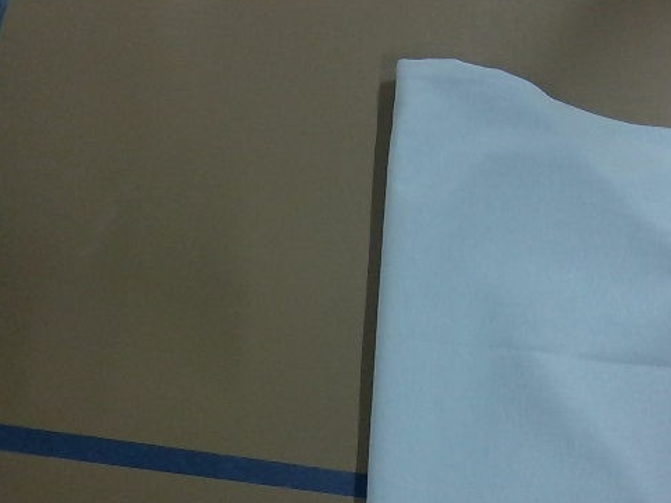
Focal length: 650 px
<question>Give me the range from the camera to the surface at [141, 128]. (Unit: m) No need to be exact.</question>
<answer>0.30 meters.</answer>
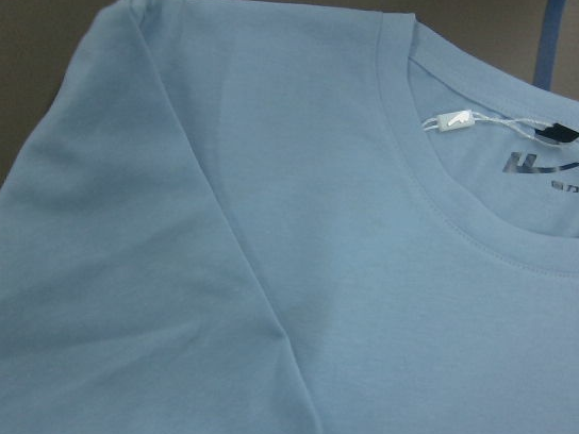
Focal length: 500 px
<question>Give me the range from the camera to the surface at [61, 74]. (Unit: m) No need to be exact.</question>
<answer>0.21 meters.</answer>
